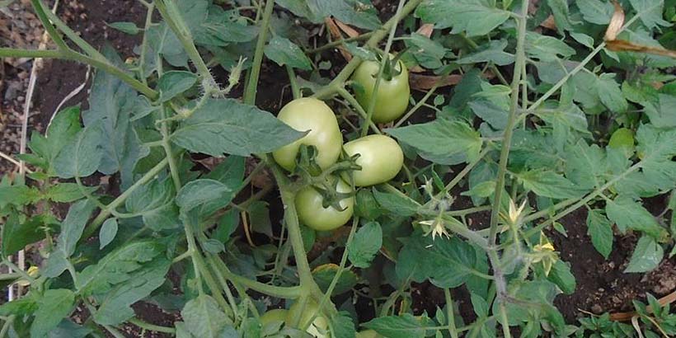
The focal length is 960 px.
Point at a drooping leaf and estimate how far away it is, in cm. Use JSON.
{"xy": [232, 130], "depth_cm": 61.8}
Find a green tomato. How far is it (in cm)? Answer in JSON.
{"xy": [316, 135], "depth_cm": 73.6}
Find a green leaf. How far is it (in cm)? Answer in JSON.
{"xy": [114, 122], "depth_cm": 69.5}
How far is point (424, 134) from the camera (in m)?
0.656
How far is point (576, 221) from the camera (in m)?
0.929
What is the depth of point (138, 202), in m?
0.636
